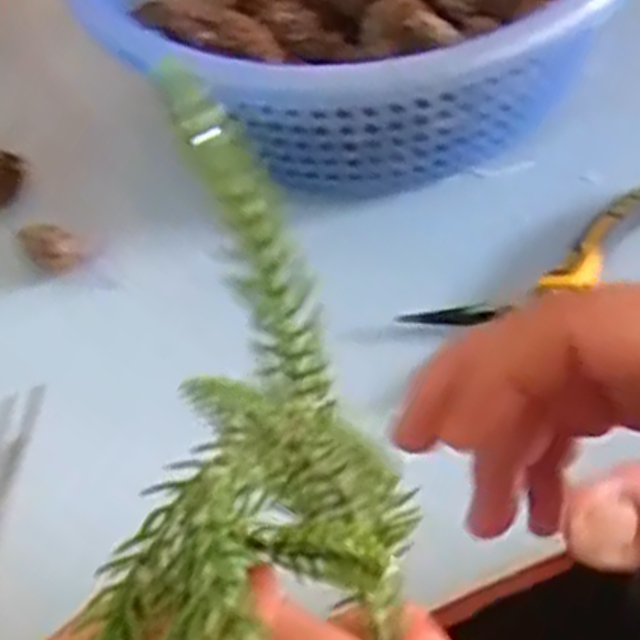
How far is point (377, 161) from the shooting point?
1.485 ft

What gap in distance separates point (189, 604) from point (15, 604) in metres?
0.263

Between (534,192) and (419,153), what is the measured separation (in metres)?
0.070

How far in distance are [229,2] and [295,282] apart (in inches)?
14.40

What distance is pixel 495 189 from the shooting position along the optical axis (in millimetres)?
484

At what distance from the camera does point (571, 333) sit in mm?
239

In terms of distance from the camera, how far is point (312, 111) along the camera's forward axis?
418 mm

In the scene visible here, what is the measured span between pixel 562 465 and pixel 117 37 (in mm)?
255

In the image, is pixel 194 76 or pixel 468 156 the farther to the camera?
pixel 468 156

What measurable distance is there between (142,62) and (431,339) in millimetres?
167

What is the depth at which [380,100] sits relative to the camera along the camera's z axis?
16.19 inches

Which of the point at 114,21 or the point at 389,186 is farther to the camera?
the point at 389,186

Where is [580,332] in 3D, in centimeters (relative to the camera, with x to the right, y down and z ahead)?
(6.0, 0.3, 23.9)

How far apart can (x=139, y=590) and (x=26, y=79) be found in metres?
0.502

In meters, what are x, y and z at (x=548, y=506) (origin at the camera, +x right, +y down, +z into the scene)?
(0.065, 0.053, 0.298)

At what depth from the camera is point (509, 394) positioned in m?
0.248

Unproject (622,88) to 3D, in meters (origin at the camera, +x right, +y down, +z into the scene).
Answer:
(0.167, -0.128, 0.561)

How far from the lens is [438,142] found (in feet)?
1.467

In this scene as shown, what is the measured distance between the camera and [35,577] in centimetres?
38.8

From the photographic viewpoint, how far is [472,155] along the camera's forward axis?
468 millimetres
